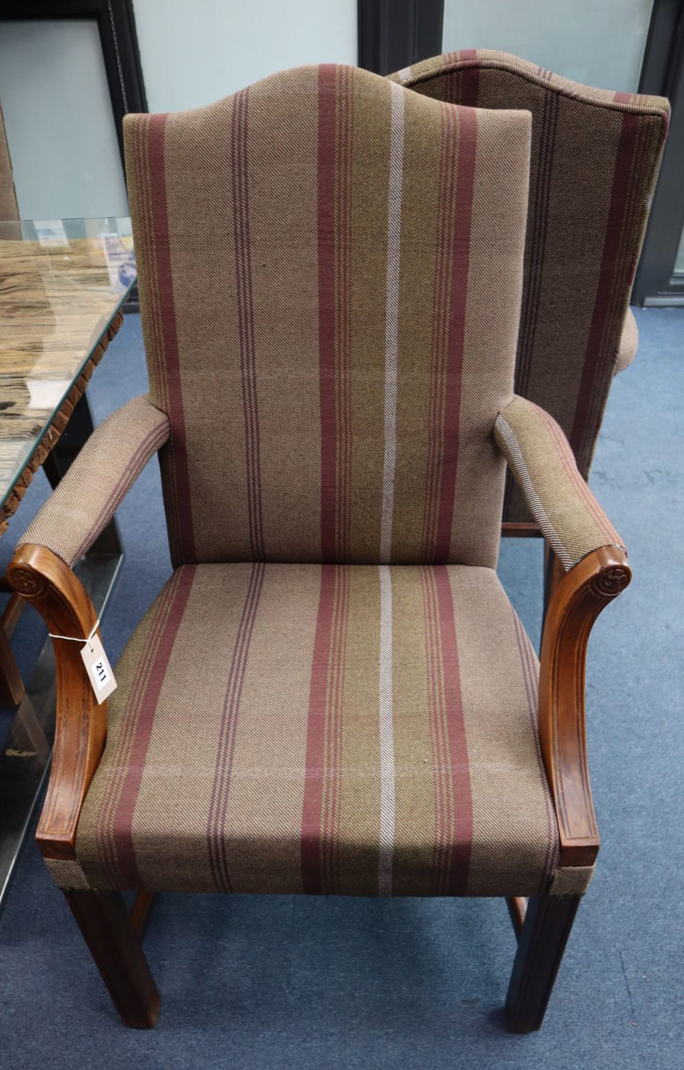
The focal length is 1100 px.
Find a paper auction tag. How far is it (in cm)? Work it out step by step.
Position in the image: (98, 669)
Edge pixels: (90, 639), (104, 700)
Span in pixels = √((104 − 90)² + (700 − 639)²) = 63 px
Physical span ≈ 7.7 cm
Depth = focal length × physical span ÷ span in pixels = 1100 × 7.7 ÷ 63 = 134.4 cm
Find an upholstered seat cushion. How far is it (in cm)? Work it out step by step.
Position in the image: (324, 737)
Edge pixels: (106, 747), (533, 728)
Span in pixels = √((533 − 106)² + (747 − 728)²) = 427 px
Physical span ≈ 53.5 cm
Depth = focal length × physical span ÷ span in pixels = 1100 × 53.5 ÷ 427 = 137.8 cm
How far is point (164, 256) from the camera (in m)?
1.53
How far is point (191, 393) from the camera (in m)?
1.58
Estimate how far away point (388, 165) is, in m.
1.47
